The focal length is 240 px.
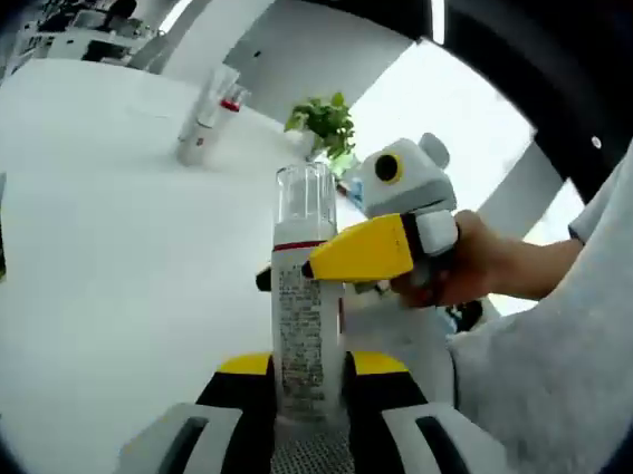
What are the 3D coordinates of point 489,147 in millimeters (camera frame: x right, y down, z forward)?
(1849, -971, 1905)

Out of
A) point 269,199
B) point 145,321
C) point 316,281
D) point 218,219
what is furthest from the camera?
point 269,199

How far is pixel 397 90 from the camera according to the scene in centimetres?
216.0

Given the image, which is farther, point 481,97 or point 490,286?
point 481,97

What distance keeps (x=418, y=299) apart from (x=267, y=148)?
777 mm

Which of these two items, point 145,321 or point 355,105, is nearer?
point 145,321

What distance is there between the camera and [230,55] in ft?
8.753

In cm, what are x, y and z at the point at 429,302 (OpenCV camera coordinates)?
(9.8, 5.6, 18.4)

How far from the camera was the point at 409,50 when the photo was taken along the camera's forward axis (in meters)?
1.984

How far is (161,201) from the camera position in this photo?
26.3cm

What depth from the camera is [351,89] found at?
2.322 meters

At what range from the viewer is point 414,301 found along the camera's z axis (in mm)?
186

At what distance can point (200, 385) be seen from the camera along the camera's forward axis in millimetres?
145

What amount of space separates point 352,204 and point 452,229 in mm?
910

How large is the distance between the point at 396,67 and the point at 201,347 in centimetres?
299.1

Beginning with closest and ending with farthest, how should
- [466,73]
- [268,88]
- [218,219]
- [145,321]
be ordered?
1. [145,321]
2. [218,219]
3. [466,73]
4. [268,88]

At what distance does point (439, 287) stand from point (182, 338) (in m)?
0.225

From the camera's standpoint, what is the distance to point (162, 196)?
0.271 m

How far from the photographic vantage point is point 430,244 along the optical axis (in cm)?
11.0

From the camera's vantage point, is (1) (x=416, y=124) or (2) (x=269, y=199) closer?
(2) (x=269, y=199)

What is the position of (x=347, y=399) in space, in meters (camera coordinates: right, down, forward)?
(0.013, 0.065, 0.078)

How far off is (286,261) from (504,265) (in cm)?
19.6

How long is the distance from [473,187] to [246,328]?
2.588m
